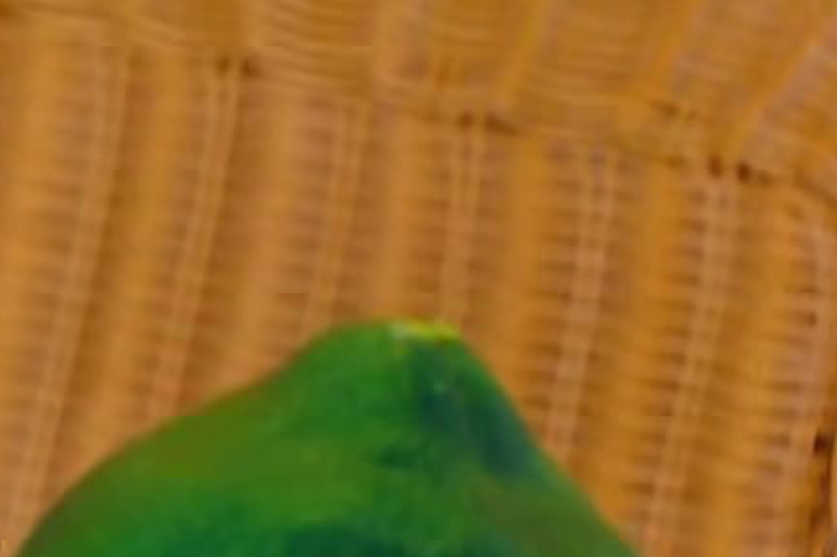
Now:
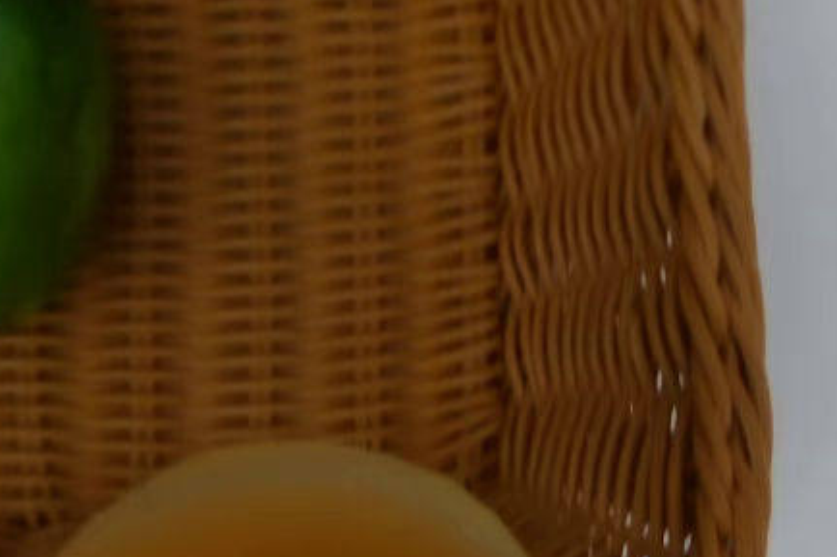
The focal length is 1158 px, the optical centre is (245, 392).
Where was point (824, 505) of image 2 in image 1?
out of view
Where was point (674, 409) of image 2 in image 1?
out of view
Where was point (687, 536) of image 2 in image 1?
out of view
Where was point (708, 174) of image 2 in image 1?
out of view
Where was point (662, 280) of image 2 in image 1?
out of view
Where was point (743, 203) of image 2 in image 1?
out of view
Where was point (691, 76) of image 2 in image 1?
out of view
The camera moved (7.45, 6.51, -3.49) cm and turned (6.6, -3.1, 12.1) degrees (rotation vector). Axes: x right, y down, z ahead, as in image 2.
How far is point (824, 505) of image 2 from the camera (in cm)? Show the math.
Match in image 1: out of view, so can't triangulate
Depth by eye: about 27.5 cm
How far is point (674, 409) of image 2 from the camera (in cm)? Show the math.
Match in image 1: out of view, so can't triangulate
Depth by eye: about 22.1 cm
